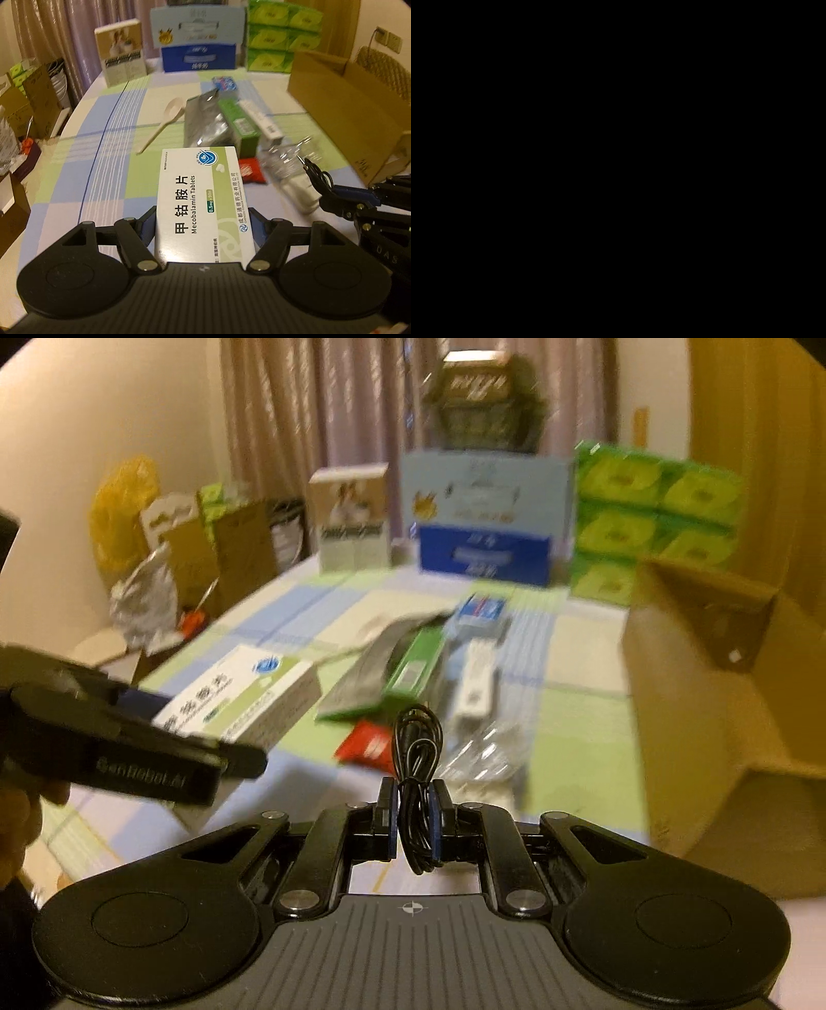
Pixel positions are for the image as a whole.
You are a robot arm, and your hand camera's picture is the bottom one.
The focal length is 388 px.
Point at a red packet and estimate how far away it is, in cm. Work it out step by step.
Pixel: (364, 746)
Edges: (363, 767), (374, 723)
Size in pixels = √((374 − 363)² + (767 − 723)²) = 45 px
Physical size ≈ 3.8 cm
Distance = focal length × physical size ÷ size in pixels = 388 × 3.8 ÷ 45 = 32.8 cm
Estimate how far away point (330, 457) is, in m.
1.455
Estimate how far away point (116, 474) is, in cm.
102.2
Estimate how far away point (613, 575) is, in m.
0.507
